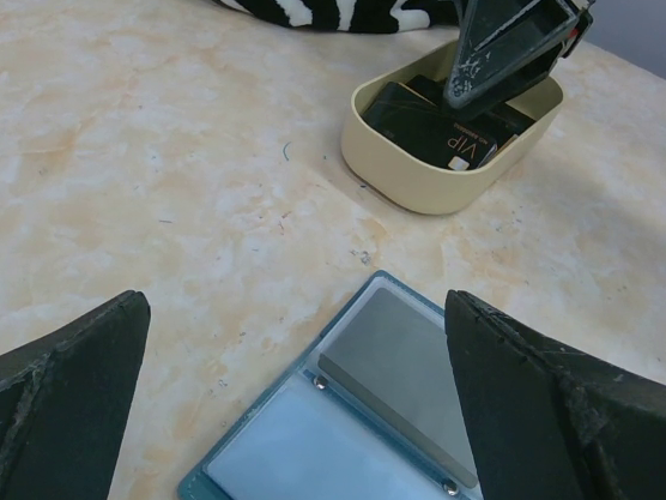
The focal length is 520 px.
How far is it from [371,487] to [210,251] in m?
0.147

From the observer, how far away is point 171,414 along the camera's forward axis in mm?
225

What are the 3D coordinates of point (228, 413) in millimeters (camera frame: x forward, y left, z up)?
(232, 48, -73)

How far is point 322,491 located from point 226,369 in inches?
2.77

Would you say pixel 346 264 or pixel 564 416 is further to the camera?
pixel 346 264

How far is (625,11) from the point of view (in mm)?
614

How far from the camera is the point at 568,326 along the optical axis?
1.020 ft

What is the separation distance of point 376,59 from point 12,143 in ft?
1.005

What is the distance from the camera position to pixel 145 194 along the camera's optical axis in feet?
0.992

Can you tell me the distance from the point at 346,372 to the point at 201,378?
6.8cm

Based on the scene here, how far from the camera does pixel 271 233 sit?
1.001ft

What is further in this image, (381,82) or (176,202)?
(381,82)

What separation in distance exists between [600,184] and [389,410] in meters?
0.280

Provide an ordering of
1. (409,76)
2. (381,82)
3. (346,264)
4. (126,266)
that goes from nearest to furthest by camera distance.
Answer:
1. (126,266)
2. (346,264)
3. (381,82)
4. (409,76)

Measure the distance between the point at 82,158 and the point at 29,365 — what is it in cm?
25.7

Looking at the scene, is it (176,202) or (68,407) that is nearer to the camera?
(68,407)

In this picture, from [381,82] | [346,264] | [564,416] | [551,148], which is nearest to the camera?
[564,416]

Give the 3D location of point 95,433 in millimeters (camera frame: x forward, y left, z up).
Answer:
(108, 51, -39)

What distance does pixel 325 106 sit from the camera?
400 millimetres

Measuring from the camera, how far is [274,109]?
384mm

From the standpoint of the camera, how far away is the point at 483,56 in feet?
1.028

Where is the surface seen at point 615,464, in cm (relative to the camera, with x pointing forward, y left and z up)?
(7.3, -3.8, -2.9)

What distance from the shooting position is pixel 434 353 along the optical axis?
25.4 centimetres
